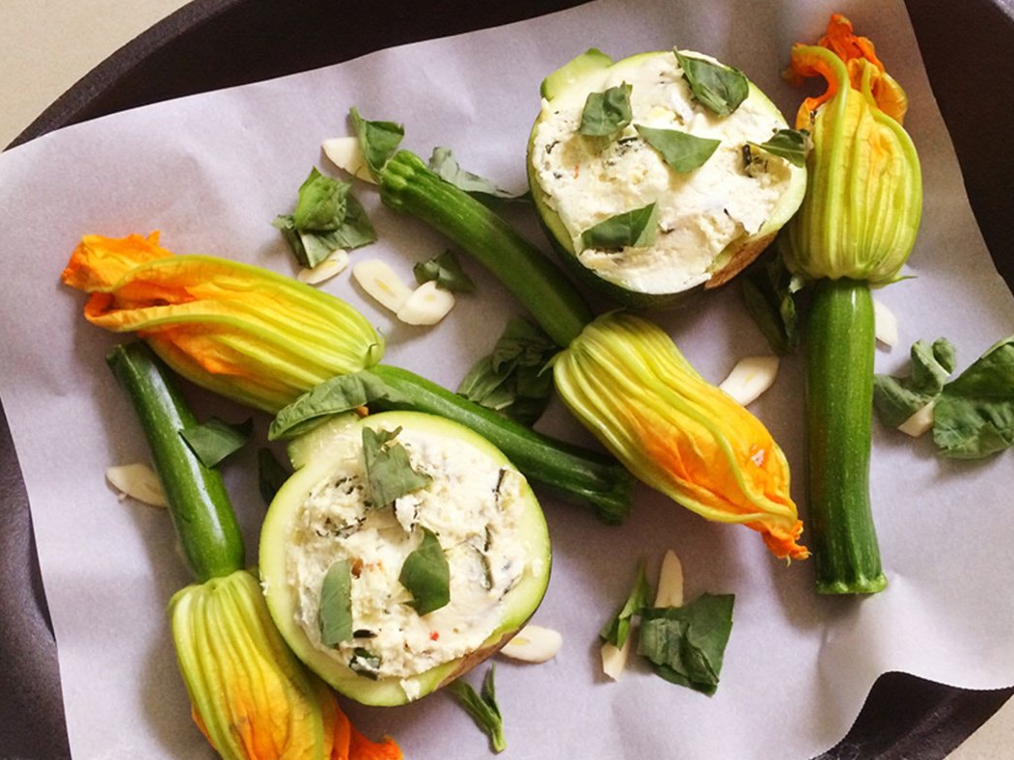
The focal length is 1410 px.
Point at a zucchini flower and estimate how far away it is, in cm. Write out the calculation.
Location: (222, 318)
Opposite edges: (67, 267), (370, 366)
Size in pixels = sqrt((370 - 67)^2 + (366 - 267)^2) = 319 px
True size: about 8.6 cm
Distance = focal length * true size / size in pixels = 1410 * 8.6 / 319 = 38.0 cm
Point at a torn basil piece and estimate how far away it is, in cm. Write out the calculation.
Location: (425, 576)
Opposite edges: (425, 529), (425, 615)
Size in pixels = 615 - 529 = 86 px
True size: about 2.2 cm
Distance = focal length * true size / size in pixels = 1410 * 2.2 / 86 = 36.1 cm
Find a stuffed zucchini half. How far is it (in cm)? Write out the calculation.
Location: (401, 555)
Opposite edges: (315, 670), (485, 441)
Size in pixels = sqrt((485 - 315)^2 + (670 - 441)^2) = 285 px
True size: about 7.3 cm
Distance = focal length * true size / size in pixels = 1410 * 7.3 / 285 = 36.1 cm
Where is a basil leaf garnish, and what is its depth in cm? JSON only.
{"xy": [987, 408], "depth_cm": 39.1}
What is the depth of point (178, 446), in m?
0.381
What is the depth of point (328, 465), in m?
0.373
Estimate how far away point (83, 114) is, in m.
0.385
